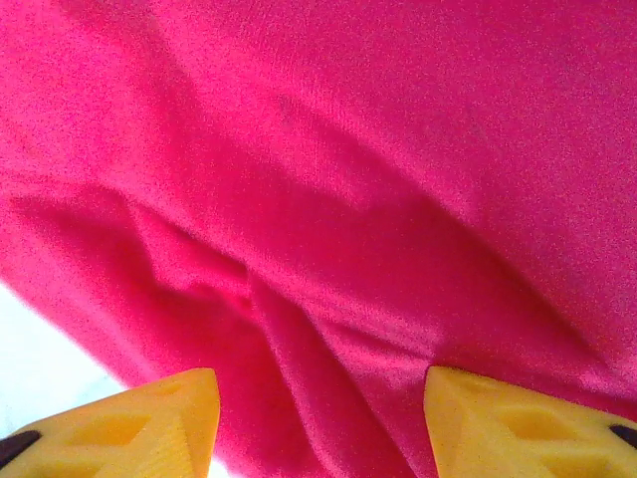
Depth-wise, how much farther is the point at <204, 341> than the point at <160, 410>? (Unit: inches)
Around 2.6 inches.

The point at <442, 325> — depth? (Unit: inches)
Around 3.5 inches.

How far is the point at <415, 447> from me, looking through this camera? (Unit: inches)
Around 4.0 inches.

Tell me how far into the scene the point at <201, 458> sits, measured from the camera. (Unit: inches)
Around 3.2 inches.

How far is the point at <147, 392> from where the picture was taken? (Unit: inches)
Around 3.0 inches.

